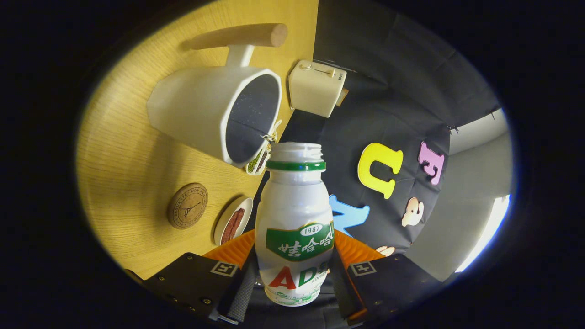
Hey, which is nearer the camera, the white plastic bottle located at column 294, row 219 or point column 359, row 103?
the white plastic bottle located at column 294, row 219

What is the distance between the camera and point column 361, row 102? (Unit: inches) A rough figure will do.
approximately 33 inches

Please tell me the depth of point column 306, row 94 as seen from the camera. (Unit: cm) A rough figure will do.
approximately 46 centimeters

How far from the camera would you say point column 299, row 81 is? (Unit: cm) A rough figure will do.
approximately 41 centimeters

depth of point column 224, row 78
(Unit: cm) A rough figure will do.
approximately 7 centimeters

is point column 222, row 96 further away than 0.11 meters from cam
nope

